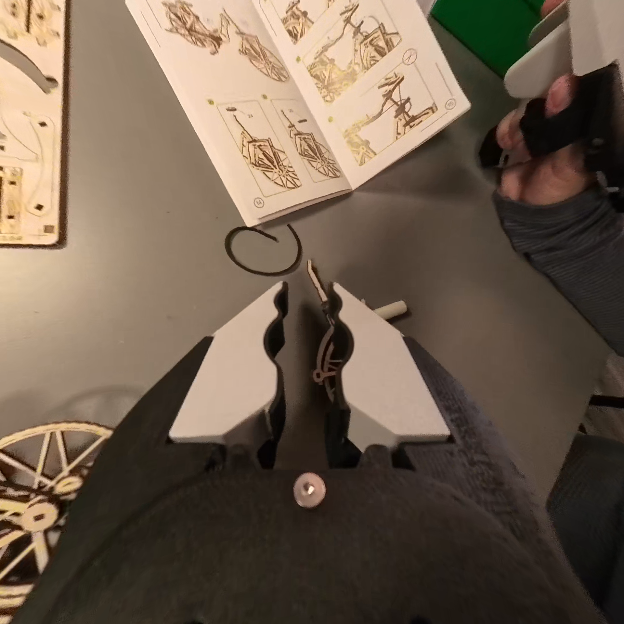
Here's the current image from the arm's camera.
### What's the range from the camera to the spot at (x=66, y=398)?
12.5 cm.

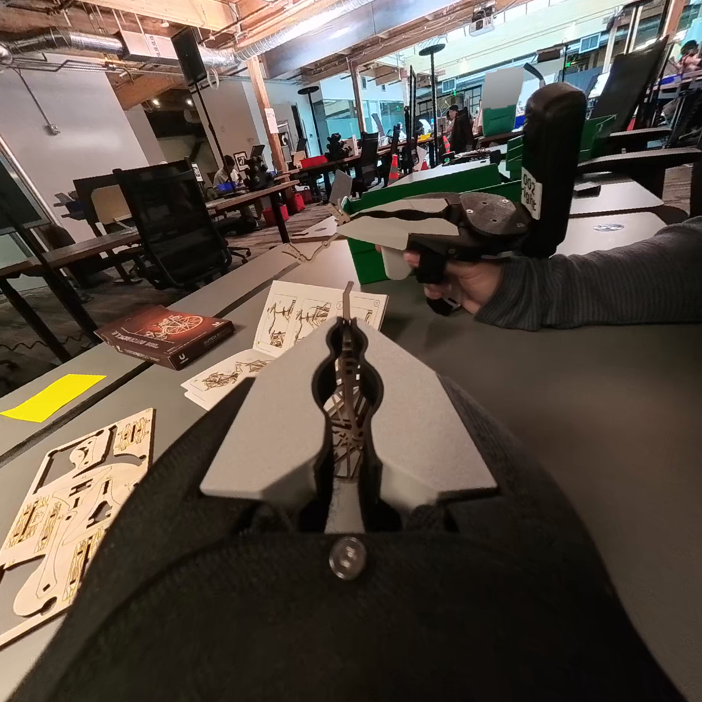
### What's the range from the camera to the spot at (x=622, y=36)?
443.8 cm.

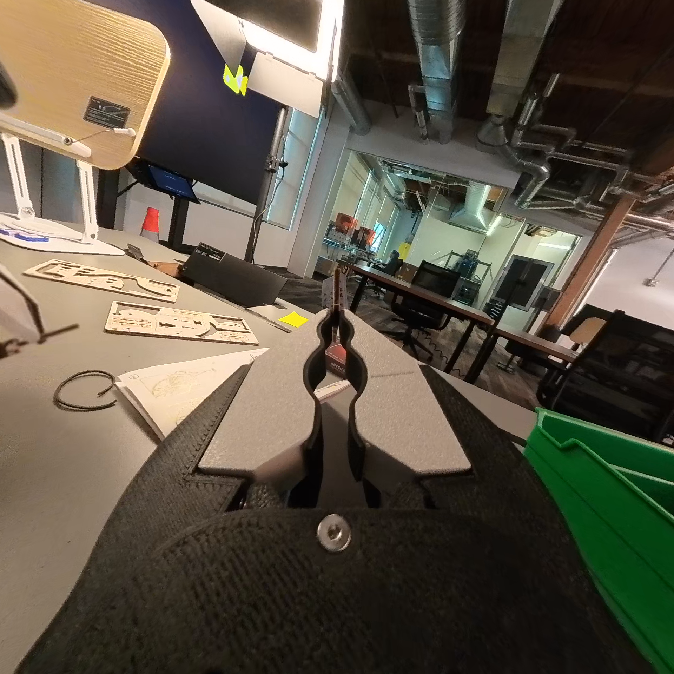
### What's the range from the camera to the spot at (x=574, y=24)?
265.6 cm.

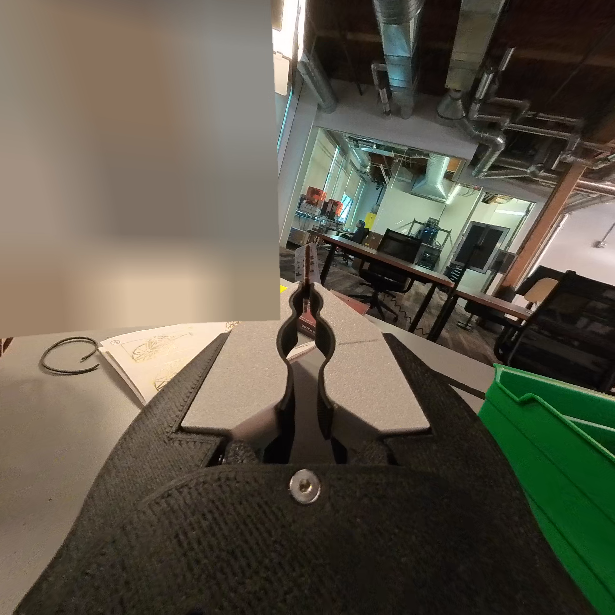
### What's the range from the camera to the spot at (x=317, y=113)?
483.6 cm.

